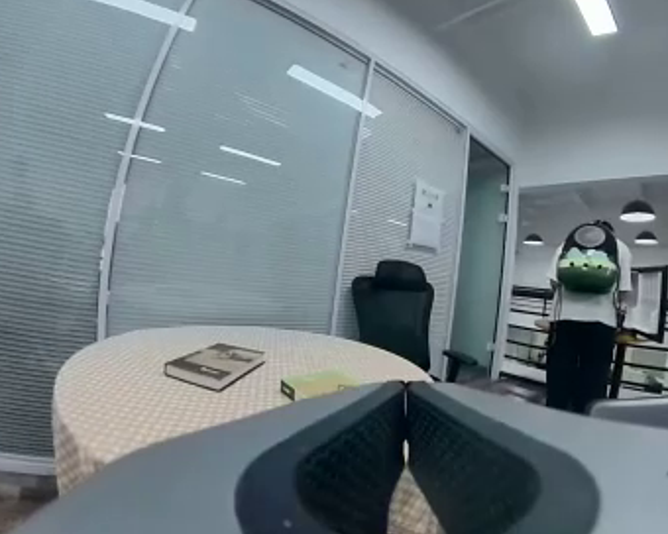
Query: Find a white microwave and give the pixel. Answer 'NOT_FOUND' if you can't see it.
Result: NOT_FOUND
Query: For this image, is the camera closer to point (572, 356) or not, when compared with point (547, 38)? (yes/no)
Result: Yes
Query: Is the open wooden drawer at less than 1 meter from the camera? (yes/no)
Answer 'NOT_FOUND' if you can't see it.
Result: NOT_FOUND
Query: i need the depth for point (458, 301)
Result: 2.65 meters
